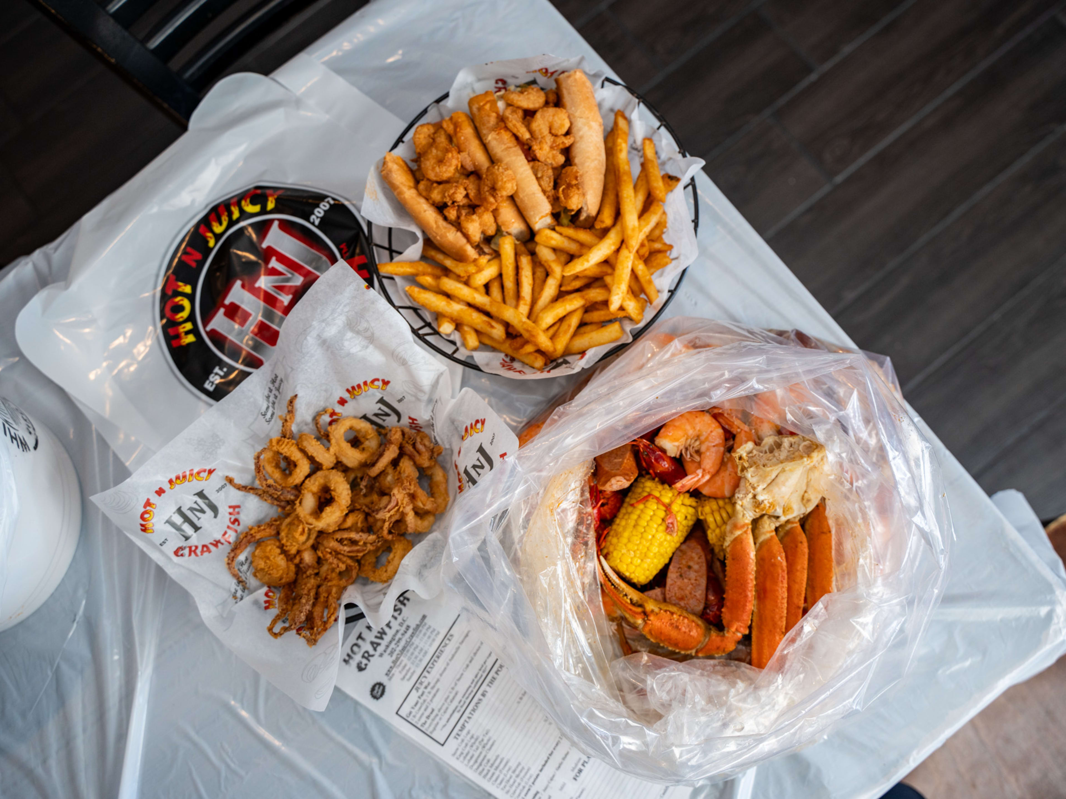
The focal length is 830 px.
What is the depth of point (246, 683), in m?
0.626
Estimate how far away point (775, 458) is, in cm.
58.2
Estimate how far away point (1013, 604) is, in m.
0.651
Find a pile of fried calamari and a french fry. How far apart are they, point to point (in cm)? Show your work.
Pile of fried calamari: pixel (335, 513), depth ≈ 58.6 cm
French fry: pixel (625, 179), depth ≈ 60.0 cm
Offset across the image ≈ 31.7 cm
Depth offset = 60.0 - 58.6 = 1.4 cm
Total distance = sqrt(offset across the image^2 + depth offset^2) = sqrt(31.7^2 + 1.4^2) = 31.7 cm
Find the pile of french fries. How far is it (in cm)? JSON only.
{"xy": [557, 271], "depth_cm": 61.0}
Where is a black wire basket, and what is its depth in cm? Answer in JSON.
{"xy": [424, 316], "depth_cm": 62.9}
